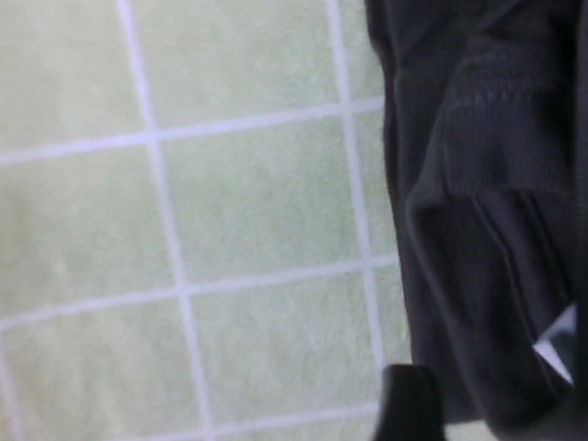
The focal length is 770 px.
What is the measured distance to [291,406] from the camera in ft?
0.67

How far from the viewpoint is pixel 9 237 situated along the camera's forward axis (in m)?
0.19

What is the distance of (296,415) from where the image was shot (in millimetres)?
205

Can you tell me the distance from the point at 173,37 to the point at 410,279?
0.262ft

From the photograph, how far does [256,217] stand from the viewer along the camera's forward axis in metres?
0.19

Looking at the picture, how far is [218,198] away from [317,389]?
2.26 inches

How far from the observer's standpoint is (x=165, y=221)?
191 mm

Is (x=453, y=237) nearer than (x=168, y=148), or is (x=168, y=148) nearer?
(x=453, y=237)

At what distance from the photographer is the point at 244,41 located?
0.18 meters

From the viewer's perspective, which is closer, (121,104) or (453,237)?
(453,237)

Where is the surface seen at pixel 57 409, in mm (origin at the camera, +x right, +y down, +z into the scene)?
(-61, 49, 200)

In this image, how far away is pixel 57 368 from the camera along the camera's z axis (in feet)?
0.65

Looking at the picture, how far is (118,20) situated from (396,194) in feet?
0.25

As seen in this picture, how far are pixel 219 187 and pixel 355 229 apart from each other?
36mm

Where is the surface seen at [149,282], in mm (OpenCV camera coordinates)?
(-36, 16, 194)

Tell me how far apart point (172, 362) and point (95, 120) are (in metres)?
0.06

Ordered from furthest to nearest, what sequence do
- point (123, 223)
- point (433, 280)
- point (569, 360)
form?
1. point (123, 223)
2. point (433, 280)
3. point (569, 360)

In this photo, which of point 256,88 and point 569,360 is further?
point 256,88

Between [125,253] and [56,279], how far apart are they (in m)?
0.02

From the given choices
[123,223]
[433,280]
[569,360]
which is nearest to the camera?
[569,360]

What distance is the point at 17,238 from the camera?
18.8cm

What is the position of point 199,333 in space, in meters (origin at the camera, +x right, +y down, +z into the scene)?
(-0.024, 0.029, 0.198)

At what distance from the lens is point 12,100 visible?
0.590ft
